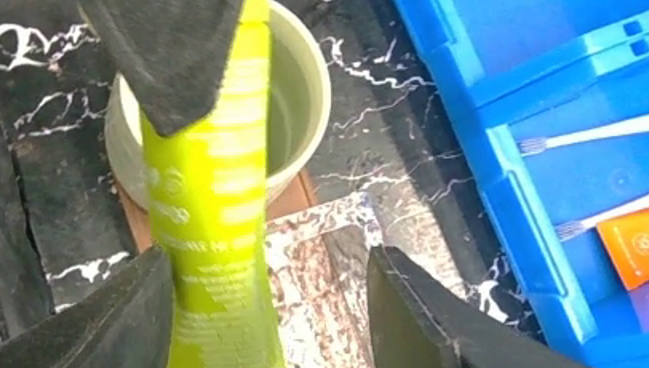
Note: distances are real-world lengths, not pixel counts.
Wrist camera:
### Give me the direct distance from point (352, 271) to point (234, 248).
15.9 centimeters

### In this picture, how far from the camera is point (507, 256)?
41.8 centimeters

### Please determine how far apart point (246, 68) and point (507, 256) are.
31.2 centimeters

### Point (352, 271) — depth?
29.9 centimeters

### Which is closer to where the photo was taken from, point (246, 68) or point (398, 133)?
point (246, 68)

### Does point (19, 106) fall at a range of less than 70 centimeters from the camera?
yes

